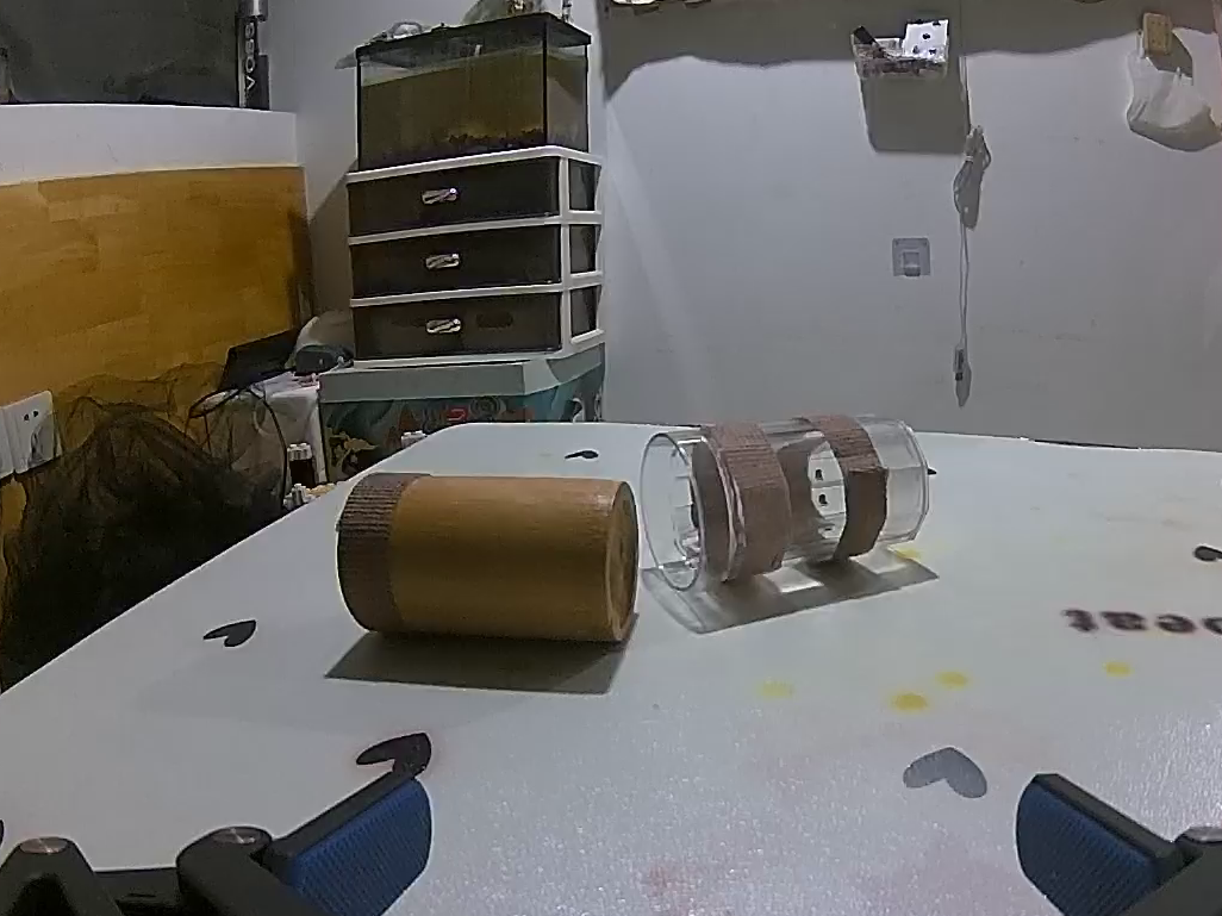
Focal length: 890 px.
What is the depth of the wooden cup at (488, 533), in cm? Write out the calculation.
True size ~ 6.9 cm
Opposite edges: (483, 638), (491, 475)
Apparent size = sqrt((491 - 483)**2 + (638 - 475)**2) = 163 px
Depth = focal length * true size / apparent size = 890 * 6.9 / 163 = 37.7 cm
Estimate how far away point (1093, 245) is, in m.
1.154
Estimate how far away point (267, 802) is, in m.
0.272
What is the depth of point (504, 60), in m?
1.040
